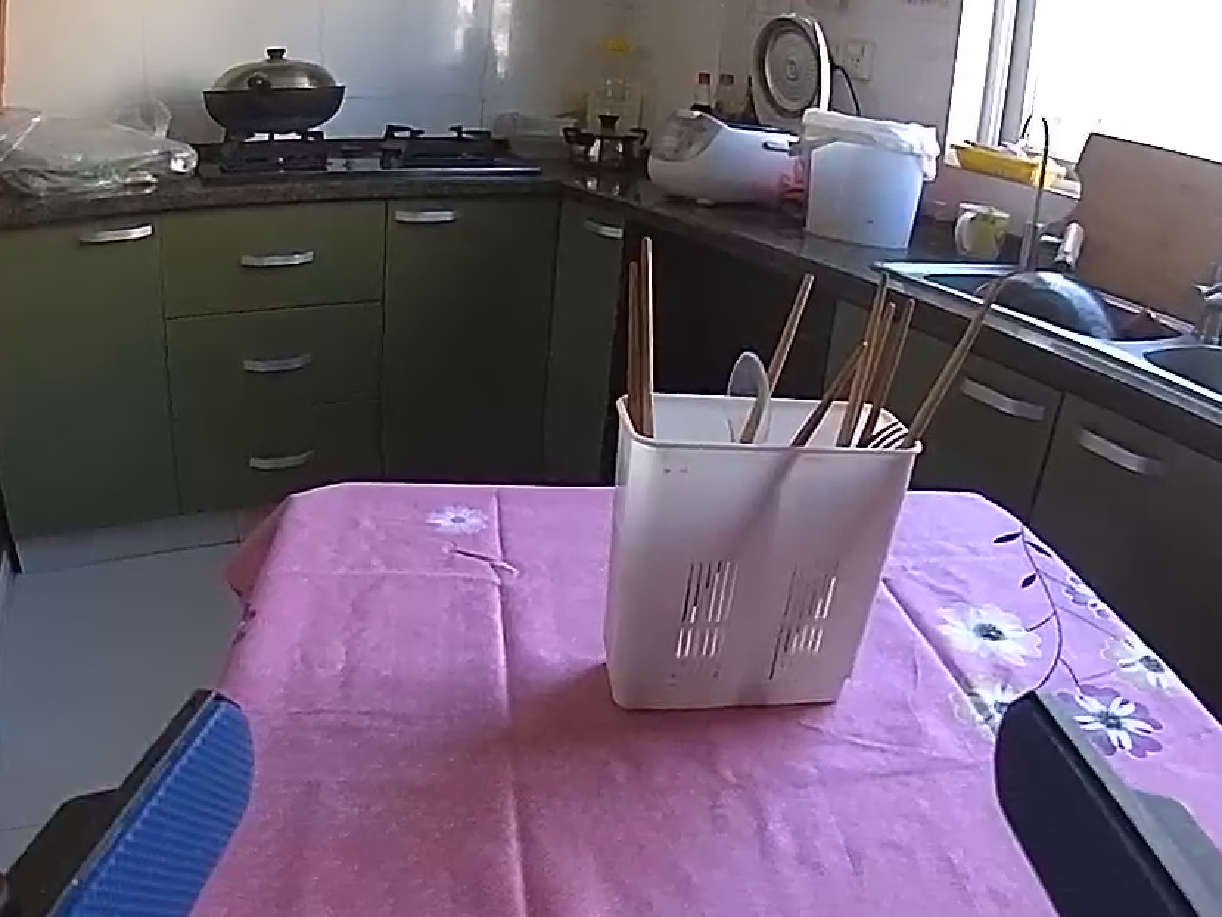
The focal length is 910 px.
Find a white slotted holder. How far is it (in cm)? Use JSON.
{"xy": [756, 558], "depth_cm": 43.1}
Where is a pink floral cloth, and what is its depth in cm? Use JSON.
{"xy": [630, 901], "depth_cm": 34.8}
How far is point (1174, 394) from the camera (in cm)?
84.7
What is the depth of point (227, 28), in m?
1.902
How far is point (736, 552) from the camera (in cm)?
42.9
